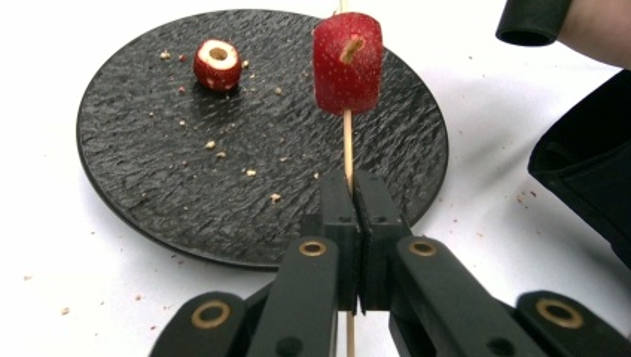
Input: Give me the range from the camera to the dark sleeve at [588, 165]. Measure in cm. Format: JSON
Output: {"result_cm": 14.8}
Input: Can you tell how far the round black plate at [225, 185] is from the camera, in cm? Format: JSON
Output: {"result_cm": 16.5}
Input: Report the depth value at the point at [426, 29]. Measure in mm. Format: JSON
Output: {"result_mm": 319}
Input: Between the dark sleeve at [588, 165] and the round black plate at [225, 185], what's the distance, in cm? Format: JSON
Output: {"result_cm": 17.3}
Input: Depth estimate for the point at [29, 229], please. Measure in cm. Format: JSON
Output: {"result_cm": 14.9}
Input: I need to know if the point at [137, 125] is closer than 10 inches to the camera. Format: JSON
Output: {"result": true}
